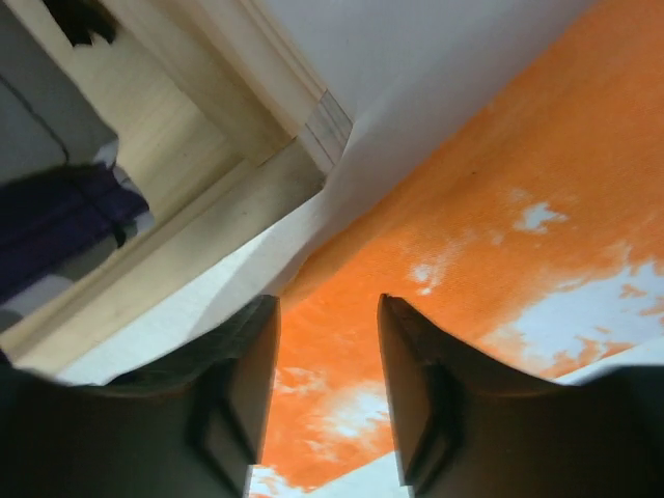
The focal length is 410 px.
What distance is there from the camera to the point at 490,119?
138mm

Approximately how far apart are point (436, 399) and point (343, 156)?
10.3 cm

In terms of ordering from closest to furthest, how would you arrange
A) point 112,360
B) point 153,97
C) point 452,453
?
point 452,453
point 153,97
point 112,360

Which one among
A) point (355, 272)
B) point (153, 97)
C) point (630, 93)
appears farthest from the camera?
point (355, 272)

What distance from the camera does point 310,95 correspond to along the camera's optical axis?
4.90 inches

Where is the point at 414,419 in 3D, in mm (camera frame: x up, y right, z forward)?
(-41, 20, 97)

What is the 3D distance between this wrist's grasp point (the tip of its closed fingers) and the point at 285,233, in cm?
4.5

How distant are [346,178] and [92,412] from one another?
0.133m

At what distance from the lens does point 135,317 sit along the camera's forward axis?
0.514ft

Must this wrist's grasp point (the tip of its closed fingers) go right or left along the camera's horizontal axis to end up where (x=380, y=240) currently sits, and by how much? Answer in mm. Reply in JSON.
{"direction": "right", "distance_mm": 24}

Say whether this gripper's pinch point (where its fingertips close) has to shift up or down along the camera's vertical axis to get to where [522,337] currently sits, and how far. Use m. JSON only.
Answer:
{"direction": "down", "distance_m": 0.025}

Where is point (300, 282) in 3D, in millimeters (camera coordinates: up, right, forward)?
(-17, -14, 196)

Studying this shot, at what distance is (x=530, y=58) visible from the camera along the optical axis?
5.02 inches

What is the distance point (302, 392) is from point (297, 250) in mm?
105

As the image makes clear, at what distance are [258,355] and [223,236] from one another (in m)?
0.038

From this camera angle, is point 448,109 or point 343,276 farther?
point 343,276

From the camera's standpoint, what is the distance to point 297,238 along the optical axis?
18.3cm

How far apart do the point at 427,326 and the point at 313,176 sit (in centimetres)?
5.0

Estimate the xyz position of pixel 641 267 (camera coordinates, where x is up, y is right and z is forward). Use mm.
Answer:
(-8, 126, 163)

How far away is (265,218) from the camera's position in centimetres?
11.9

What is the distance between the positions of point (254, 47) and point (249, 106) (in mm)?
20

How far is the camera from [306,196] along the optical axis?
113 millimetres

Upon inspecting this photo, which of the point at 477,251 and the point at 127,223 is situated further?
the point at 477,251

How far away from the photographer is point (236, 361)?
88mm

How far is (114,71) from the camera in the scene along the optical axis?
148 mm

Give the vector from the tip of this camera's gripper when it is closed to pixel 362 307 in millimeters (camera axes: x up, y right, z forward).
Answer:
(-10, 19, 49)

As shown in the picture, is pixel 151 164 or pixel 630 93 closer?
pixel 630 93
